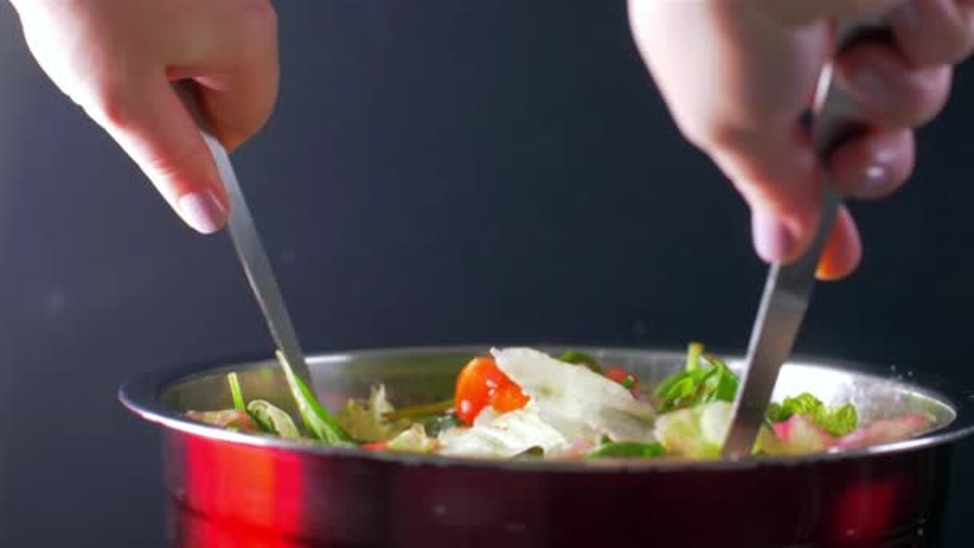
camera to the green herb at (313,409) distance pls
Answer:
773 millimetres
i need the depth for the lettuce leaf at (577,398)
Answer:
737 millimetres
the metal utensil at (795,274) vs the mixed salad, which is further away
Answer:
the mixed salad
How long is the mixed salad in reality?
Answer:
258 millimetres
